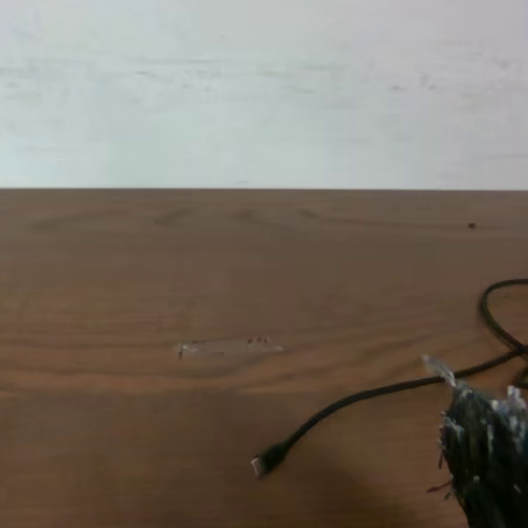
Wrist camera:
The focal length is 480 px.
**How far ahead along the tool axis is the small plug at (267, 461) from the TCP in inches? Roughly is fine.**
About 5 inches, forward only.

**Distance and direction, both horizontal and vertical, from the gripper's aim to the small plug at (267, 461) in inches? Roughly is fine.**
Translate 2 inches right and 6 inches down.

